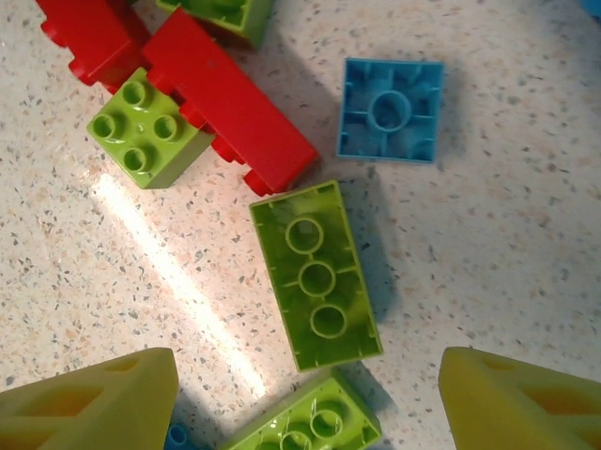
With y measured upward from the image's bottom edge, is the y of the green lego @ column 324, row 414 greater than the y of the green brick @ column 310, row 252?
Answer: No.
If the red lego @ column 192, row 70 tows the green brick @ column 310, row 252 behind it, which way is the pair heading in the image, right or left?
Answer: Left.
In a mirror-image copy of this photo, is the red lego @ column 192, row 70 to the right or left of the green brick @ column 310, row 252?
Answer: Right.
